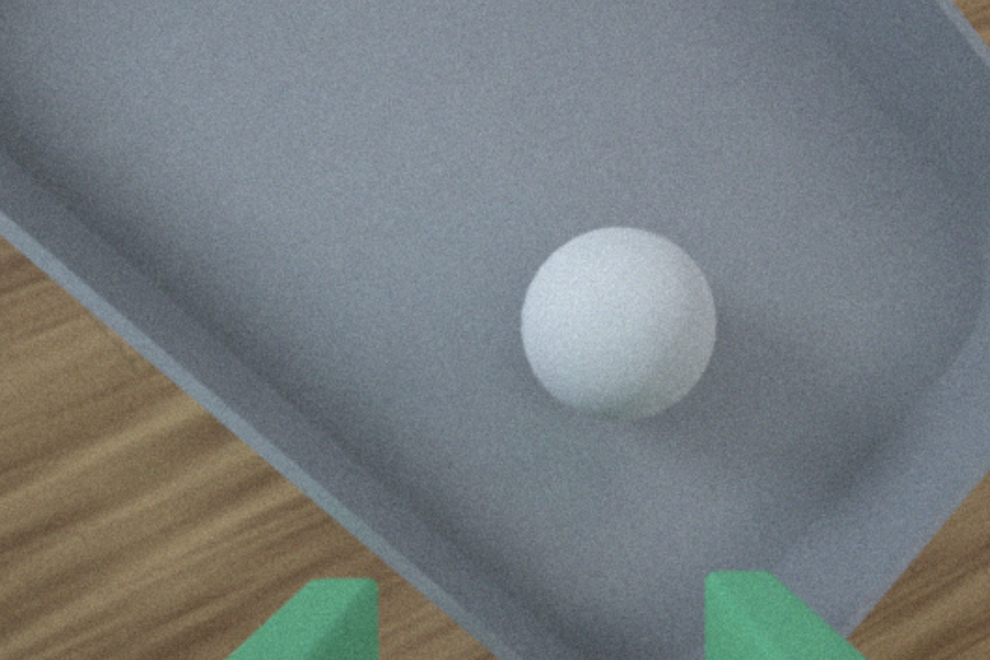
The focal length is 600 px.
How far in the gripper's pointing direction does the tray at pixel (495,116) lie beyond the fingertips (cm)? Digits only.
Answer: 3.8
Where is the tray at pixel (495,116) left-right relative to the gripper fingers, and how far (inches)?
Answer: left by 0.5
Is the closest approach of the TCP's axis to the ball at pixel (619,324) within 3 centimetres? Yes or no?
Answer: no
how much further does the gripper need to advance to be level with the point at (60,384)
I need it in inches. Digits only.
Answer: 1.2
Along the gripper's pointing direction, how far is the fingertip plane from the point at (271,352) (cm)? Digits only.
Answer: 3.3
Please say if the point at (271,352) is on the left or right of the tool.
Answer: left
